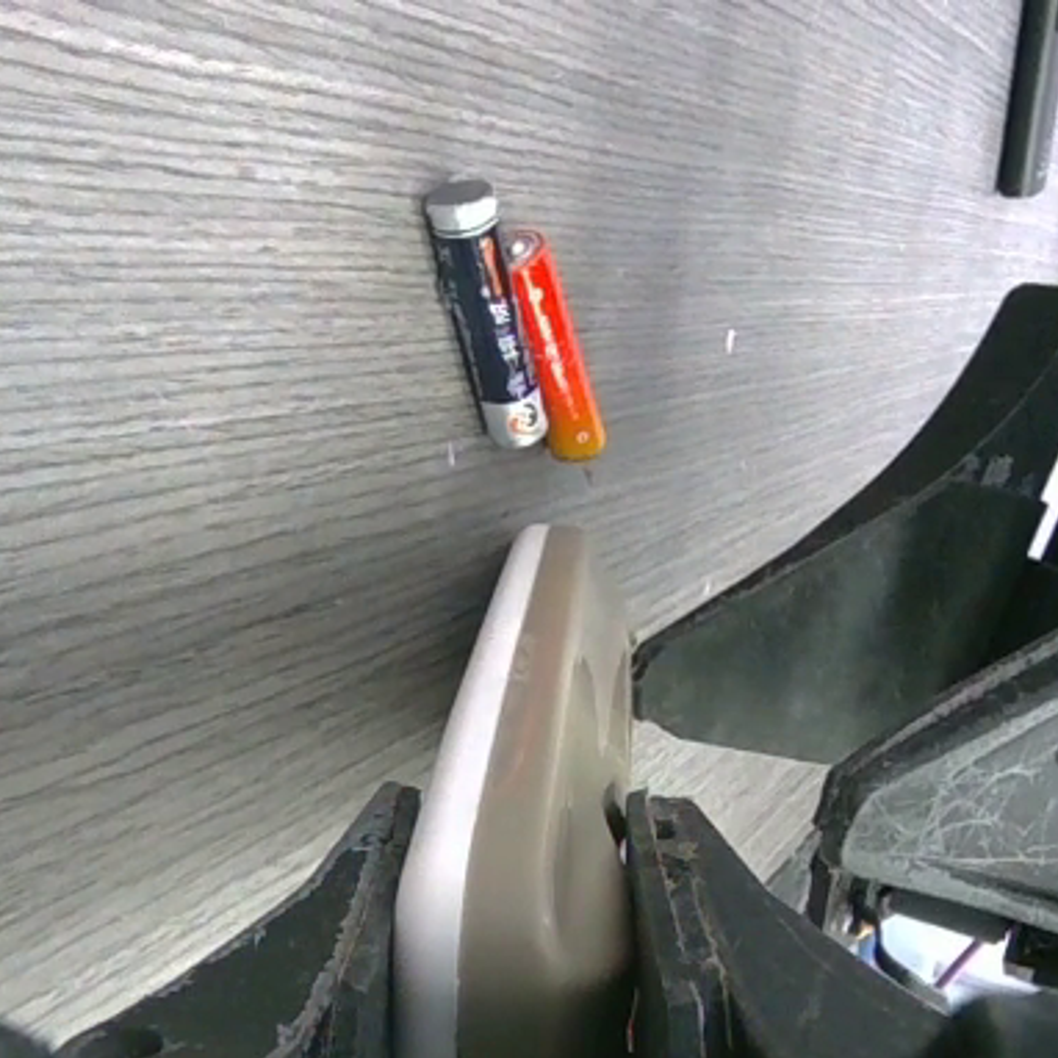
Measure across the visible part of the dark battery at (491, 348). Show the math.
True size ~ 4.3 cm
Edge pixels: (453, 181), (515, 448)
Apparent size = sqrt((515 - 453)**2 + (448 - 181)**2) = 274 px
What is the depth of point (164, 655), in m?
0.149
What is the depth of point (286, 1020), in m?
0.079
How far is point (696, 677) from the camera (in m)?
0.203
